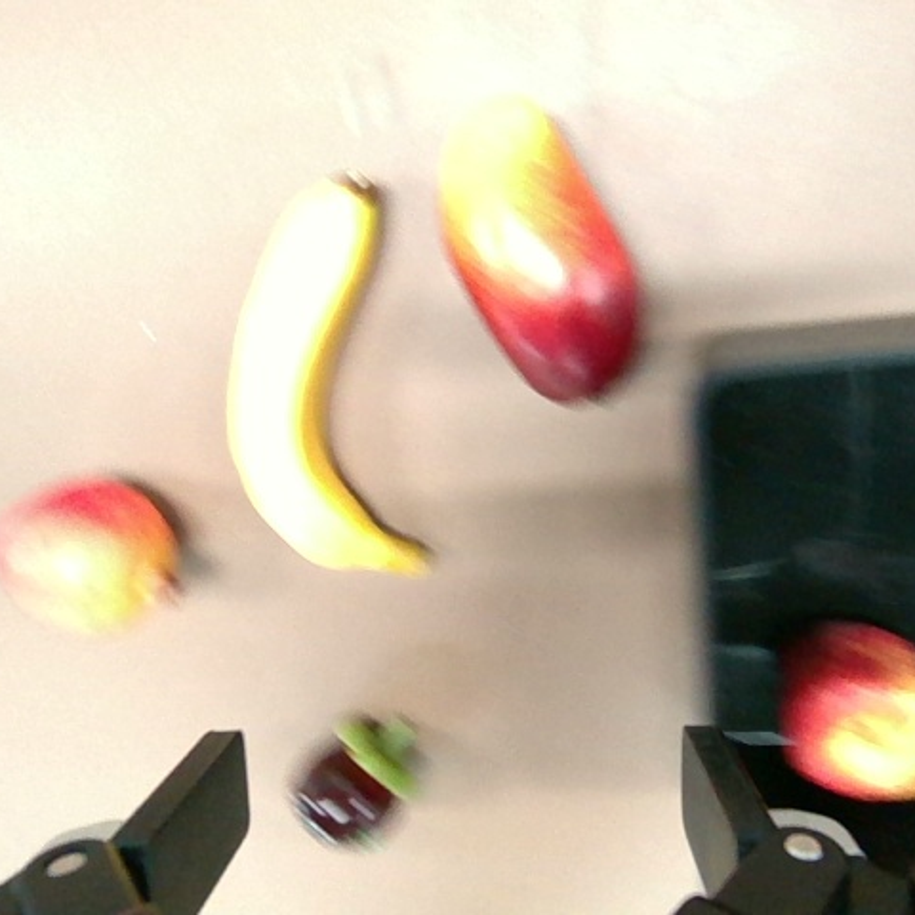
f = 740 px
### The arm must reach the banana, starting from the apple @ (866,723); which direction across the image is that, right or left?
left

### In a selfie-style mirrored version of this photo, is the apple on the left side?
yes

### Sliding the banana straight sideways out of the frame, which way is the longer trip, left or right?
right

